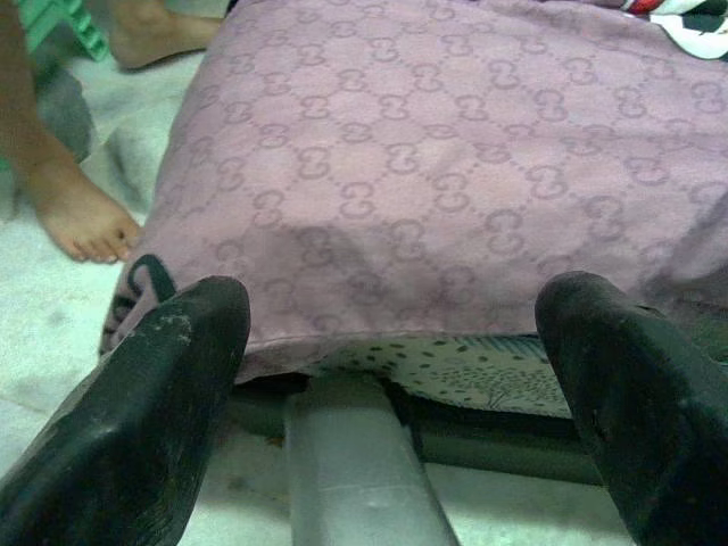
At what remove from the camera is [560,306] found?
9.2 centimetres

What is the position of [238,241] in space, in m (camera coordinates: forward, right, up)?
(0.165, -0.045, 0.011)

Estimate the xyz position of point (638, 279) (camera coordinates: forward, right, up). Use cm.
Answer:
(16.6, 9.8, -0.2)

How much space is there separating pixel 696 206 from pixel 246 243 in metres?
0.16

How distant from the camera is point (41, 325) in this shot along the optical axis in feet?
2.03

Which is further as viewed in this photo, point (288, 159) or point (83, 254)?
point (83, 254)

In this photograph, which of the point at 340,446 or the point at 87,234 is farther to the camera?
the point at 87,234

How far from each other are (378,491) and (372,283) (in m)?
0.10

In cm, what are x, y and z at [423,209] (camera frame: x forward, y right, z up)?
(16.6, 2.1, 2.3)

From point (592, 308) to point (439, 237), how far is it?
3.45 inches

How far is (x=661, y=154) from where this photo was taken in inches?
6.76

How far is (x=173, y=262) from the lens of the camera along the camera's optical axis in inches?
6.78

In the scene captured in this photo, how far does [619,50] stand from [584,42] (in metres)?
0.02

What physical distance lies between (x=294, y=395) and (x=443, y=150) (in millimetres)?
197

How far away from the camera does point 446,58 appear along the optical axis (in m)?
0.20

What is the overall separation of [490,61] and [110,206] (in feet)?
2.06

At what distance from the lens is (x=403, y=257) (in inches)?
6.54

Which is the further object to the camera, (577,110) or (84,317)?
(84,317)

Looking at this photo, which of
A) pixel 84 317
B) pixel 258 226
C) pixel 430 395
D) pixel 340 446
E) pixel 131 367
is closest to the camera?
pixel 131 367

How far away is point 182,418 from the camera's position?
2.58 inches

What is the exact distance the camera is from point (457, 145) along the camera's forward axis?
0.17 metres

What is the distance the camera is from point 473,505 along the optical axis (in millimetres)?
525

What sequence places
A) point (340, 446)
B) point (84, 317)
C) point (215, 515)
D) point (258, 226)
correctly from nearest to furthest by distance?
point (258, 226) → point (340, 446) → point (215, 515) → point (84, 317)
